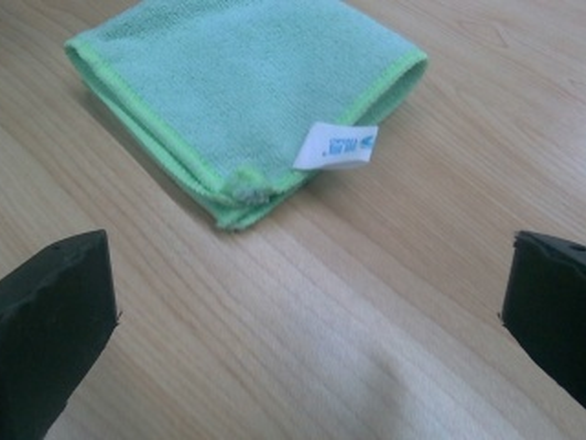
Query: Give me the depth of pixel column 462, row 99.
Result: 0.210 meters.
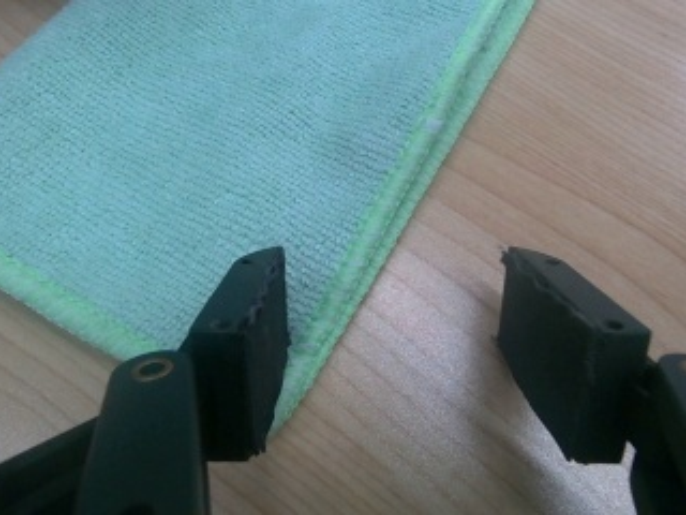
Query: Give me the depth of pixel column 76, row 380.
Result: 0.111 meters.
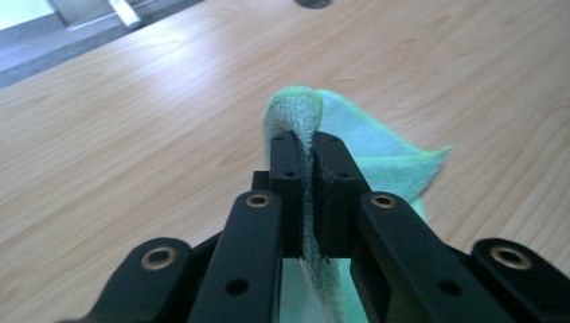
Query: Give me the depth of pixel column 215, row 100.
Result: 0.276 meters.
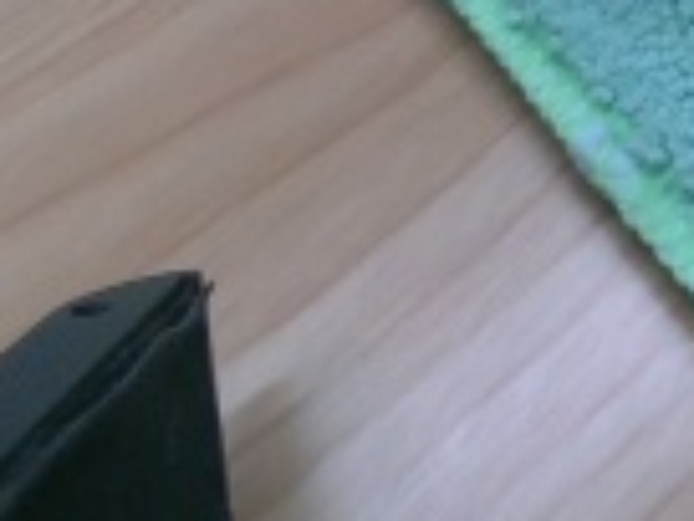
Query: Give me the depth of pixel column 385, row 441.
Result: 0.108 meters.
